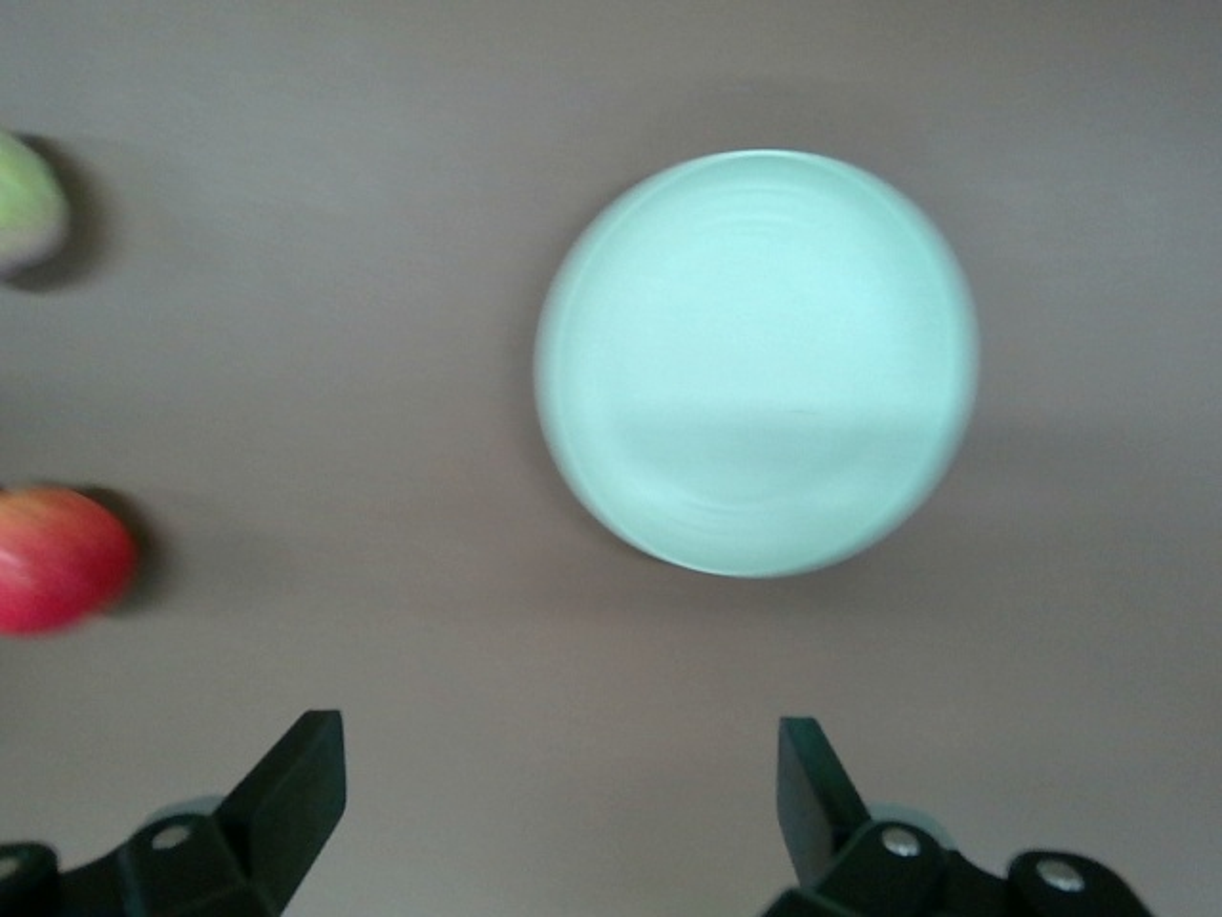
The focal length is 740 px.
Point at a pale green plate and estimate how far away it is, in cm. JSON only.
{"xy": [755, 365], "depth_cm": 40.9}
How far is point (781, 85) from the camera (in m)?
0.384
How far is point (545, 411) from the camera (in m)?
0.416
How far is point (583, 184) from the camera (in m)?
0.394
